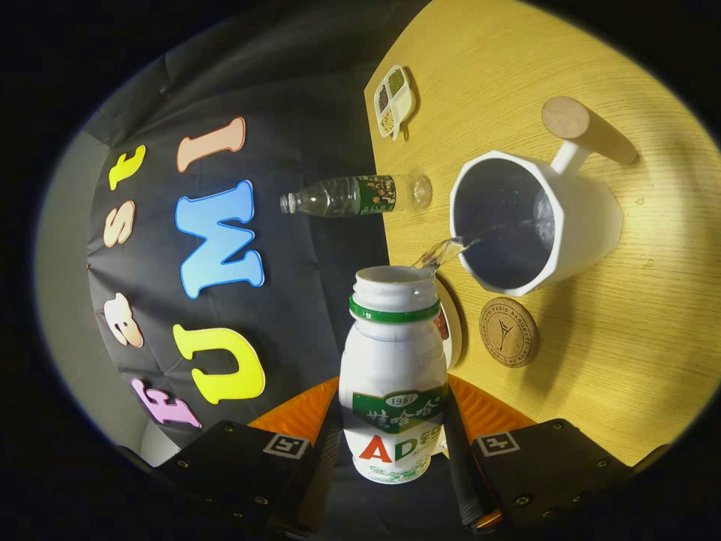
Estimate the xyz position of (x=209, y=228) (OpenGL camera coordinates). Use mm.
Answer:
(-475, 151, -654)

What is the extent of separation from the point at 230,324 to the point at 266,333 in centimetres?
12.4

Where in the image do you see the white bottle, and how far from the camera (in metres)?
(393, 375), 0.093 metres

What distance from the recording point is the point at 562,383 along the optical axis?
16.3 cm

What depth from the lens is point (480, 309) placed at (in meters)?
0.30

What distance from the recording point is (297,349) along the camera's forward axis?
68.7 cm

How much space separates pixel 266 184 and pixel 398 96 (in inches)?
19.12

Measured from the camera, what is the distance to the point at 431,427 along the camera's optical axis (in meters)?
0.10

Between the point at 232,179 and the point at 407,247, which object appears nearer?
the point at 407,247

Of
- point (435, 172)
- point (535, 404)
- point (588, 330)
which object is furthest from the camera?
point (435, 172)

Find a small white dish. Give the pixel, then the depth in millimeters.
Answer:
(393, 101), 346 millimeters

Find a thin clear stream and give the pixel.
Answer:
(446, 252)

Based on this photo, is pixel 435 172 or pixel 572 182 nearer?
pixel 572 182

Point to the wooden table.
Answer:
(660, 315)

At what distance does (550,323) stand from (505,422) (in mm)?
169

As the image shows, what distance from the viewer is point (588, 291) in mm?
137

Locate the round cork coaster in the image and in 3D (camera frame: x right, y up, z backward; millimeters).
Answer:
[508, 331], at (165, -80, -235)

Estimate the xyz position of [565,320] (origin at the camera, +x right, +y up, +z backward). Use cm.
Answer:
(18.6, -5.2, -16.4)

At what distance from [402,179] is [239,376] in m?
0.78

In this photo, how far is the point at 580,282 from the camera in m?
0.14

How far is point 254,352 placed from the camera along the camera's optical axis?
0.66m

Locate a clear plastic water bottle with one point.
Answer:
[351, 195]

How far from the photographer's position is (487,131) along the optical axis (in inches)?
7.92
